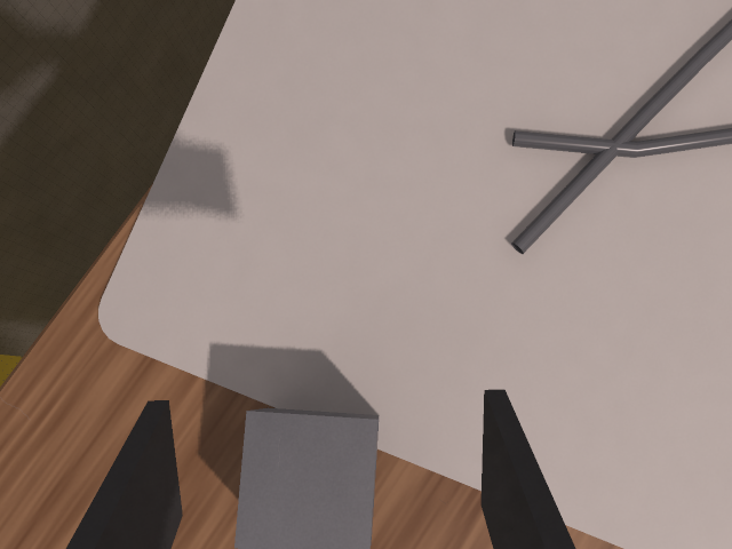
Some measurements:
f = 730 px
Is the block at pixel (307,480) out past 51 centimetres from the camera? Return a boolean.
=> False
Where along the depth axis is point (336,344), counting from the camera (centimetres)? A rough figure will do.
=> About 25 centimetres.
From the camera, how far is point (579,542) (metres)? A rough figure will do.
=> About 0.24 metres.
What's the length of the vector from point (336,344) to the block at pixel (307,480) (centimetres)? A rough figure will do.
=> About 6 centimetres.
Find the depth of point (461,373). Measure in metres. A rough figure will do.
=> About 0.25 metres.
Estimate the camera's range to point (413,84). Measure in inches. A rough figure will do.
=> About 10 inches.
